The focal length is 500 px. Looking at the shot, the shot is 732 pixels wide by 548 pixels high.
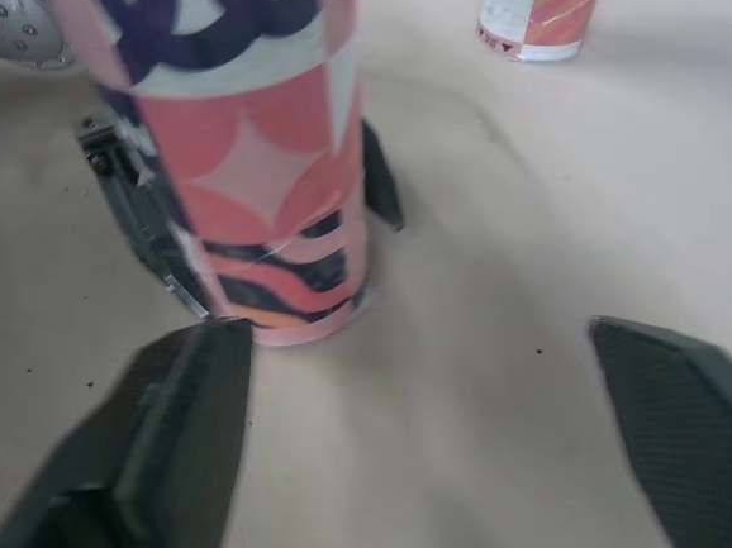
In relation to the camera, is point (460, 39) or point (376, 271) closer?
point (376, 271)

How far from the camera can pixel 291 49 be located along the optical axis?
0.100 metres

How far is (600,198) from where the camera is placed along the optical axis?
22.9 centimetres

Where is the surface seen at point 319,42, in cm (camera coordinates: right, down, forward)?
(-1.0, -4.8, 10.3)

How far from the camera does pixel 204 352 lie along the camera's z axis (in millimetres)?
75

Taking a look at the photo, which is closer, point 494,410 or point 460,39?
point 494,410

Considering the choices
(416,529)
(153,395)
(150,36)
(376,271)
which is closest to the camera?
(153,395)

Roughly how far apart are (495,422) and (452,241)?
8.1cm

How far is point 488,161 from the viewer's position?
0.799 ft

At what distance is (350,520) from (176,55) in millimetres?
121

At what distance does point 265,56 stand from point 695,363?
0.302 ft

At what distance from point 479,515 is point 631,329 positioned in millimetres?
77

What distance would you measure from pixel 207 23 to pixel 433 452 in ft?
0.414

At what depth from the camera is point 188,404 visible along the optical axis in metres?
0.065

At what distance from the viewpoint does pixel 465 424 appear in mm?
155

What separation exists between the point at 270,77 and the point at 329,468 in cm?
10.7

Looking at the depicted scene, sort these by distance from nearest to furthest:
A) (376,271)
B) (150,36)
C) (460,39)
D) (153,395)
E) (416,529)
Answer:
(153,395) < (150,36) < (416,529) < (376,271) < (460,39)

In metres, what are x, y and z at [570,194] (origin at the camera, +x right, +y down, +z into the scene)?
(0.096, -0.037, 0.230)

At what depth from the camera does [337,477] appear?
14.3 cm

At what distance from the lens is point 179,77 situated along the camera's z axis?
0.097 metres

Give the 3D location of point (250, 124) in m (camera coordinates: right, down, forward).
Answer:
(-0.025, -0.032, 0.107)

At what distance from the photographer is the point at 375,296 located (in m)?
0.188

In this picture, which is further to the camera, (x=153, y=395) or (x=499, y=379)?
(x=499, y=379)
